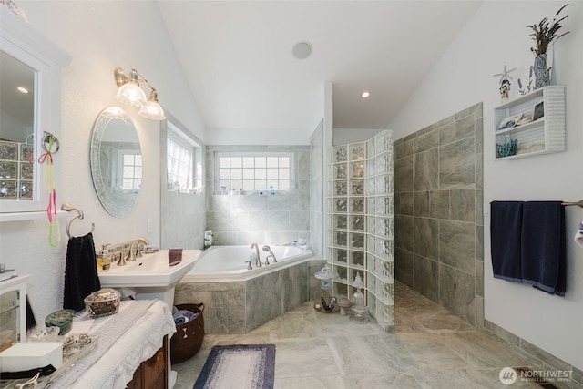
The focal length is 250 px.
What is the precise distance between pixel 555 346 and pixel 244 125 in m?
4.07

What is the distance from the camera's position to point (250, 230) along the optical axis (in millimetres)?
4090

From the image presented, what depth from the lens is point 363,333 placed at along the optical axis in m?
2.37

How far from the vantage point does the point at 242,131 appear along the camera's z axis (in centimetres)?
413

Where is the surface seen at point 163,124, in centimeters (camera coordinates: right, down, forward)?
(-124, -68, 247)

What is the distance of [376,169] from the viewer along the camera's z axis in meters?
2.54

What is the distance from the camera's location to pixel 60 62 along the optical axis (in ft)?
3.83

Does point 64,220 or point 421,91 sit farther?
point 421,91

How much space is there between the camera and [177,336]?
6.27 feet

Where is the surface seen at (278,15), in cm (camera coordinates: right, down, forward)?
(-13, -175, 248)

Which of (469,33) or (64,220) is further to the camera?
(469,33)

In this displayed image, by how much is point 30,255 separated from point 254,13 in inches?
101

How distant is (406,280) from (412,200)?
44.9 inches

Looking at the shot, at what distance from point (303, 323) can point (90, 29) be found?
2.83 metres

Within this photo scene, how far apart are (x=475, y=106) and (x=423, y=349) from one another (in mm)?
2275

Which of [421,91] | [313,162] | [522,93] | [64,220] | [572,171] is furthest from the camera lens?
[313,162]

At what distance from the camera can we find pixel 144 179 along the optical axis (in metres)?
2.13

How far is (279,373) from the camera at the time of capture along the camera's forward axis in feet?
6.04

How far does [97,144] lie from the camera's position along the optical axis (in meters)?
1.57

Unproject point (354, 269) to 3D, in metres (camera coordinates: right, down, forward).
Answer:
(0.71, 0.84, 2.86)

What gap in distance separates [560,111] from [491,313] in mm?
1736

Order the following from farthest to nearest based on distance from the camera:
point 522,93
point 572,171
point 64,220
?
point 522,93
point 572,171
point 64,220

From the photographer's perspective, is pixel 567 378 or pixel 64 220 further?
pixel 567 378
